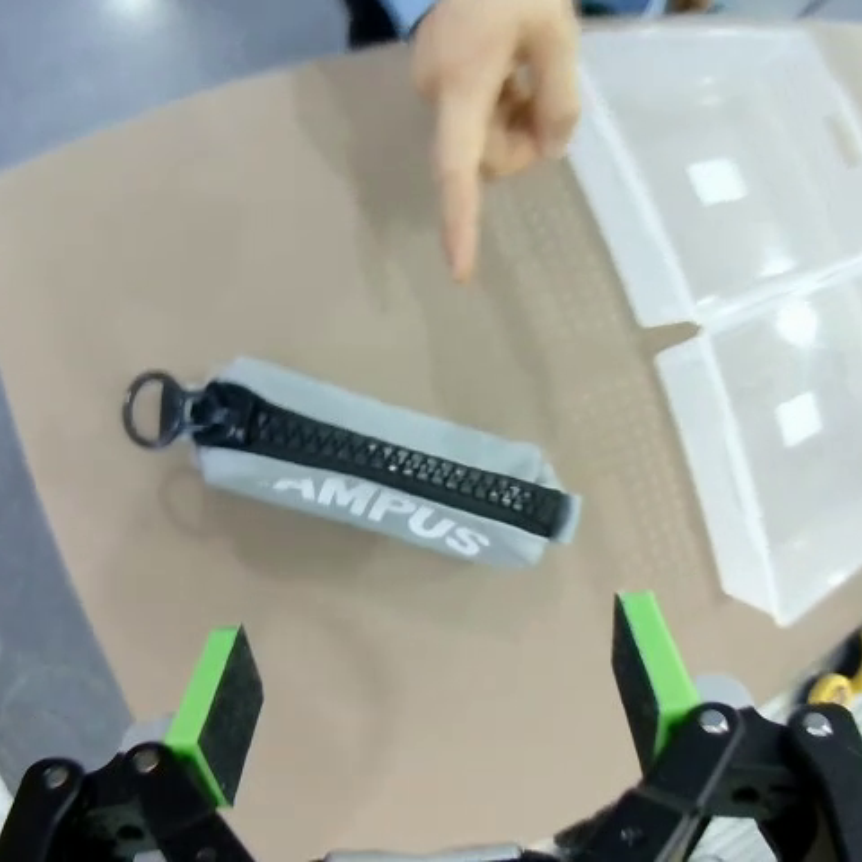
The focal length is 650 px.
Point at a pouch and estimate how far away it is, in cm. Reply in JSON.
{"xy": [282, 439], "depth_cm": 30.6}
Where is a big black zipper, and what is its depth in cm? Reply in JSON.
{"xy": [223, 413], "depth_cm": 30.9}
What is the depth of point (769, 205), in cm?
47.5
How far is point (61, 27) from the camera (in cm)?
121.5
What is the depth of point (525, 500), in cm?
33.3
